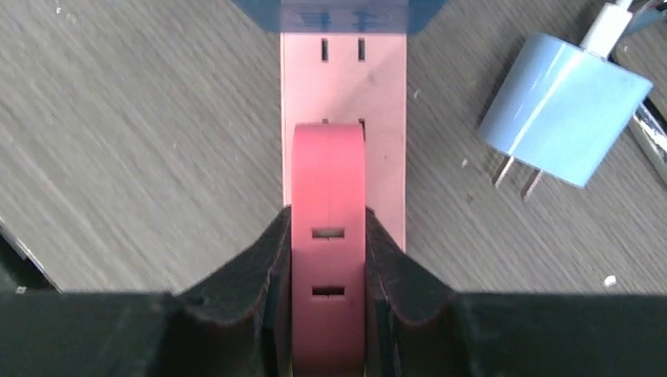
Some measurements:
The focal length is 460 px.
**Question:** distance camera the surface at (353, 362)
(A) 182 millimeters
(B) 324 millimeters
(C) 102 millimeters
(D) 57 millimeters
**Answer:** C

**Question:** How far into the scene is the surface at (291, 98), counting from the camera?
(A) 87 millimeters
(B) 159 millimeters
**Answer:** B

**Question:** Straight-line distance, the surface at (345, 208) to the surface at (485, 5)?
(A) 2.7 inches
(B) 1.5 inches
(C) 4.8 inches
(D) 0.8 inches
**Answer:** C

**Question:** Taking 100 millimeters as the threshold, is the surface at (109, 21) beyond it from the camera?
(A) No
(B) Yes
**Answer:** B

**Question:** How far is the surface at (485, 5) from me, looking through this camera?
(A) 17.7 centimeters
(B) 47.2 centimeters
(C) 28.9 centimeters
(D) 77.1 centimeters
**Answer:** A

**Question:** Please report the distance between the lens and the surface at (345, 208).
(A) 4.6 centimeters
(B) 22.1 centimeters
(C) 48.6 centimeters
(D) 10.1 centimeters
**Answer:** D

